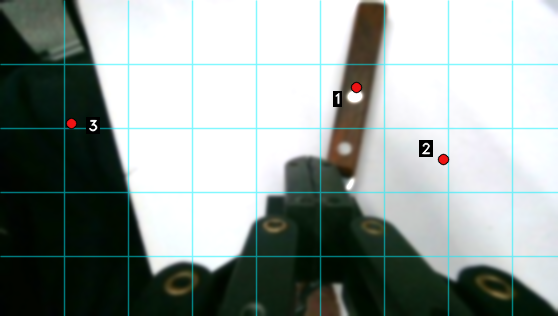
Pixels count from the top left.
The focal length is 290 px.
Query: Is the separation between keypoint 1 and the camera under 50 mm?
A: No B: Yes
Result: A
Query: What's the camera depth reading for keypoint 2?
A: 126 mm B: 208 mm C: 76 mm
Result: A
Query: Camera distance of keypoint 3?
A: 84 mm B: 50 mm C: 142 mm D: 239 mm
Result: D
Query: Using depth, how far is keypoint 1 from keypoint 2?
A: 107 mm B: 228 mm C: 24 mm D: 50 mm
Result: D
